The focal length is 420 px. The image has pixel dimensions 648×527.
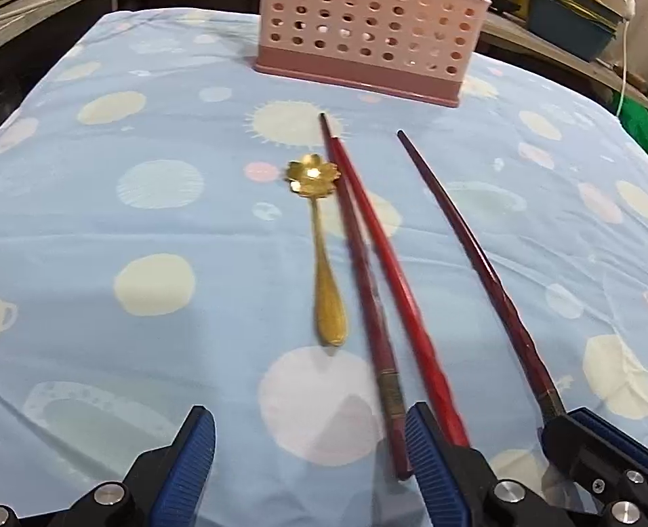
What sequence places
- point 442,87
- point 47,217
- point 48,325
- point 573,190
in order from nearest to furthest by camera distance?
point 48,325, point 47,217, point 573,190, point 442,87

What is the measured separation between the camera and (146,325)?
6.00 inches

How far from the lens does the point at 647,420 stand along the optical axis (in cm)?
15.3

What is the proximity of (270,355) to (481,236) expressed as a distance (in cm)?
13.8

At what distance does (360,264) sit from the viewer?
0.625 feet

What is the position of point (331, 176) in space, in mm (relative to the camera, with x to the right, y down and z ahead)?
(4, -48, 228)

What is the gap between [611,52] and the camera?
953 mm

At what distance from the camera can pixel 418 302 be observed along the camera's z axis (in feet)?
0.596

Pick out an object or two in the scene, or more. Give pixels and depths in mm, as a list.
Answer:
- holder [362,11]: 292 mm
- gold flower-bowl spoon [331,316]: 167 mm
- bright red chopstick [394,275]: 188 mm

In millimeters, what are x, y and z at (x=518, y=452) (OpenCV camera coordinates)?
(77, 72, 138)

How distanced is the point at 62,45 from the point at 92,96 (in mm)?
374

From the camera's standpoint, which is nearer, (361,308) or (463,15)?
(361,308)

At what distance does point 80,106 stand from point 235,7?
1.661 ft

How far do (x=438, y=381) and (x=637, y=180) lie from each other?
375 mm

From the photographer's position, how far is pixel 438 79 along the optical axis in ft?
1.091

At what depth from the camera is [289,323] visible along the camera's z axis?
164 mm

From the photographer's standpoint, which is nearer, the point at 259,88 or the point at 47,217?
the point at 47,217

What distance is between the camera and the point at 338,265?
19.0 cm
